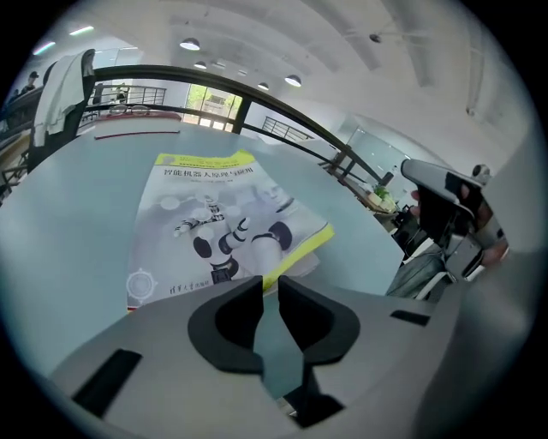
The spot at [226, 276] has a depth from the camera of 4 in.
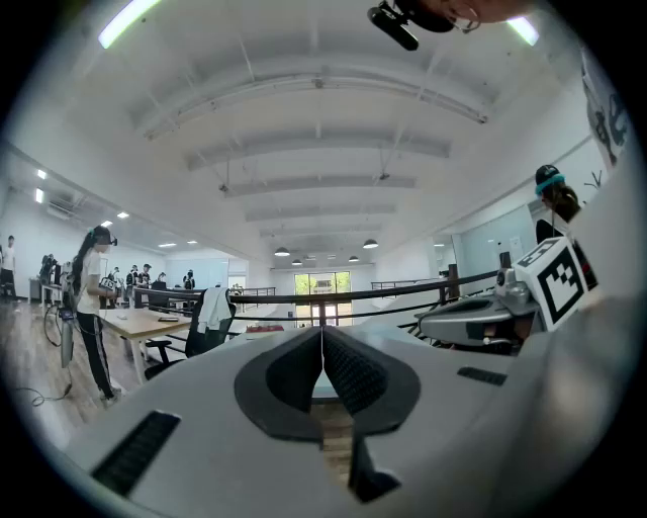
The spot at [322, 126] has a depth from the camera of 89 in.
